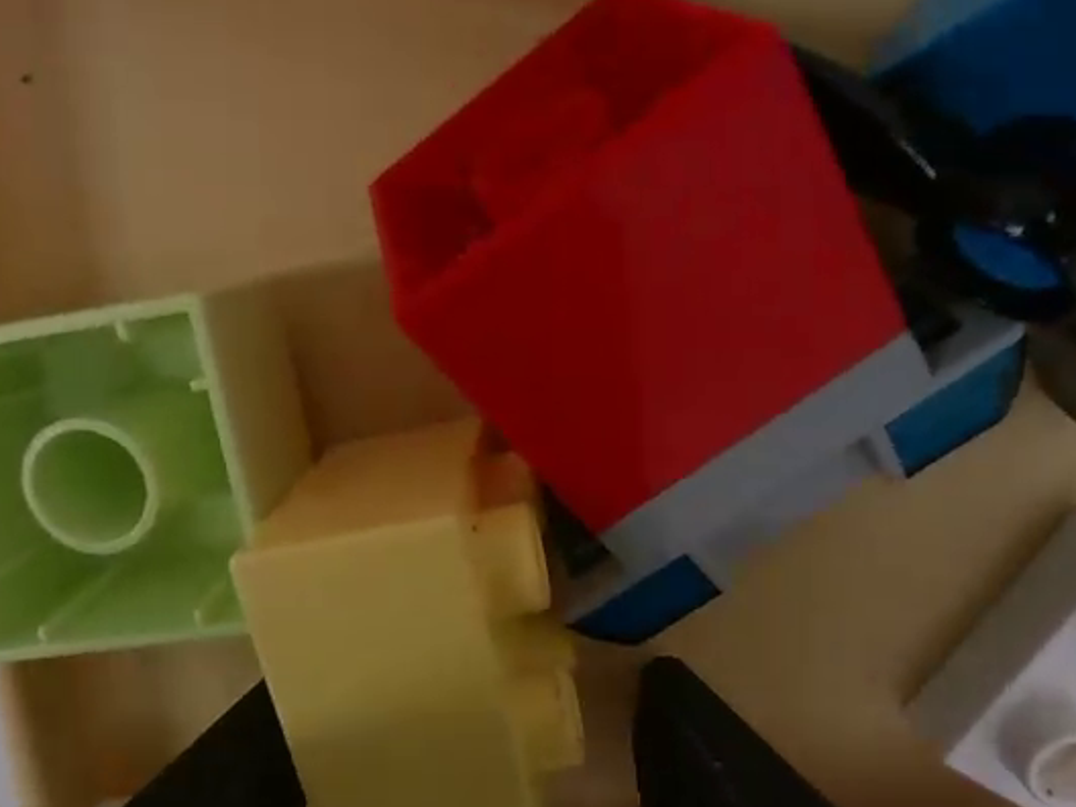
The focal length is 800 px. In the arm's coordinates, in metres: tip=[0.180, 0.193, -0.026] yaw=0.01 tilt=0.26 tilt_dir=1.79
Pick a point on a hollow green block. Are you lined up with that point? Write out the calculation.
Hollow green block: at (90, 488)
Spot straight below the gripper: (476, 710)
Offset right in the picture ~ -0.040 m
Offset up in the picture ~ 0.029 m
Picture right, in the arm's axes = (cos(yaw), sin(yaw)) = (cos(0.01), sin(0.01)) = (1.000, 0.010)
Picture up, in the arm's axes = (-sin(yaw), cos(yaw)) = (-0.010, 1.000)
Move = offset right * picture right + offset up * picture up = -0.040 * (1.000, 0.010) + 0.029 * (-0.010, 1.000) = (-0.040, 0.029) m
Target = tip + move = (0.180, 0.193) + (-0.040, 0.029) = (0.140, 0.222) m
Length of the move = sqrt((-0.040)**2 + 0.029**2) = 0.049 m
Lined up (within 0.02 m)? 0.049 >= 0.02, so no
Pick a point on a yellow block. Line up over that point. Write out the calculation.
Yellow block: at (392, 679)
Spot straight below the gripper: (476, 710)
Offset right in the picture ~ -0.006 m
Offset up in the picture ~ 0.018 m
Picture right, in the arm's axes = (cos(yaw), sin(yaw)) = (cos(0.01), sin(0.01)) = (1.000, 0.010)
Picture up, in the arm's axes = (-sin(yaw), cos(yaw)) = (-0.010, 1.000)
Move = offset right * picture right + offset up * picture up = -0.006 * (1.000, 0.010) + 0.018 * (-0.010, 1.000) = (-0.006, 0.018) m
Target = tip + move = (0.180, 0.193) + (-0.006, 0.018) = (0.174, 0.211) m
Length of the move = sqrt((-0.006)**2 + 0.018**2) = 0.019 m
Lined up before moving (within 0.02 m)? 0.019 < 0.02, so yes
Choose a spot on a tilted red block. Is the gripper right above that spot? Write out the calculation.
Tilted red block: at (679, 270)
Spot straight below the gripper: (476, 710)
Offset right in the picture ~ 0.017 m
Offset up in the picture ~ 0.052 m
Picture right, in the arm's axes = (cos(yaw), sin(yaw)) = (cos(0.01), sin(0.01)) = (1.000, 0.010)
Picture up, in the arm's axes = (-sin(yaw), cos(yaw)) = (-0.010, 1.000)
Move = offset right * picture right + offset up * picture up = 0.017 * (1.000, 0.010) + 0.052 * (-0.010, 1.000) = (0.016, 0.052) m
Target = tip + move = (0.180, 0.193) + (0.016, 0.052) = (0.196, 0.245) m
Length of the move = sqrt(0.016**2 + 0.052**2) = 0.054 m
Lined up (within 0.02 m)? 0.054 >= 0.02, so no
